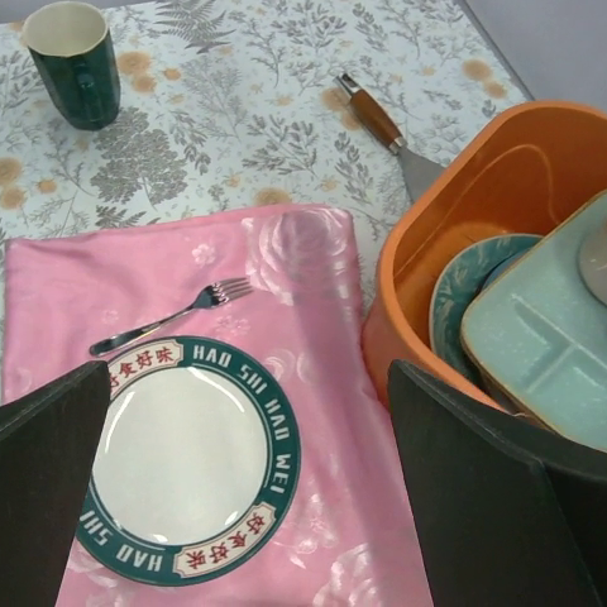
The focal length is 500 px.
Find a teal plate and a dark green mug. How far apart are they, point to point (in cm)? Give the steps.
Teal plate: at (460, 281), depth ≈ 44.8 cm
Dark green mug: at (67, 37), depth ≈ 51.0 cm
Difference in the image plane ≈ 45.9 cm
Depth difference = 51.0 − 44.8 = 6.2 cm
Straight-line distance = √(difference in the image plane² + depth difference²) = √(45.9² + 6.2²) = 46.3 cm
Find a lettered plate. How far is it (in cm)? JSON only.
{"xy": [196, 468], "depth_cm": 41.5}
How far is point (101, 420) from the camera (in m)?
0.141
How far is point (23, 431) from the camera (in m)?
0.094
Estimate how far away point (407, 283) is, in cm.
47.3
